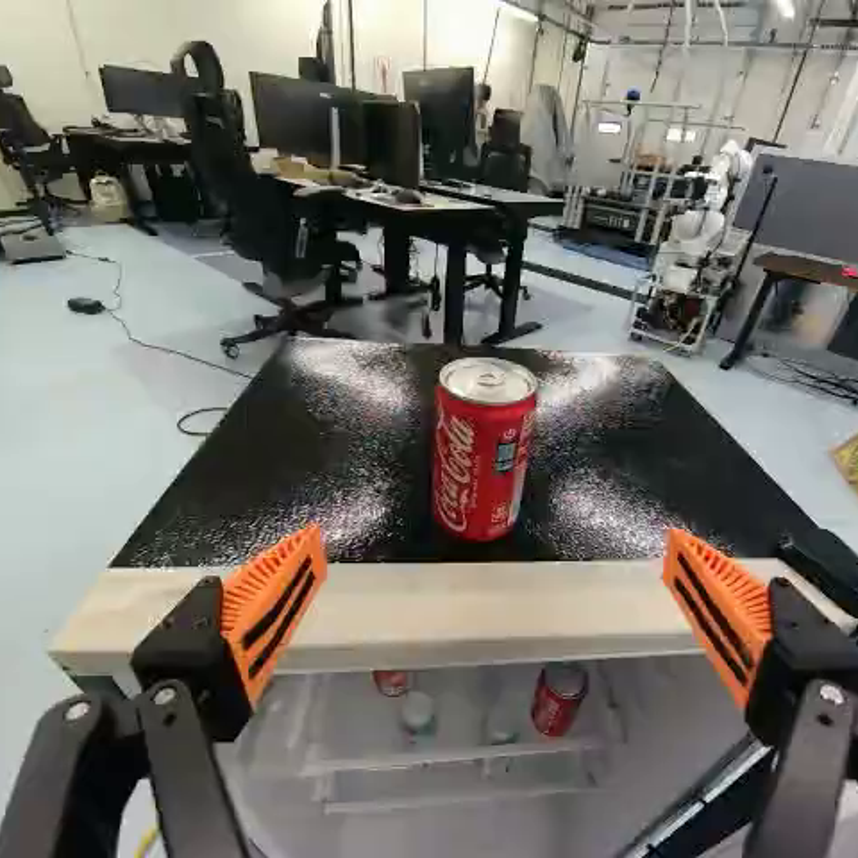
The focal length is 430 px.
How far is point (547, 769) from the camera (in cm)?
62.5
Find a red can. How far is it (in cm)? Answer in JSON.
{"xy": [485, 469], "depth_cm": 24.2}
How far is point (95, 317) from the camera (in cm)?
234.0
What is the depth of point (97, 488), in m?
1.32
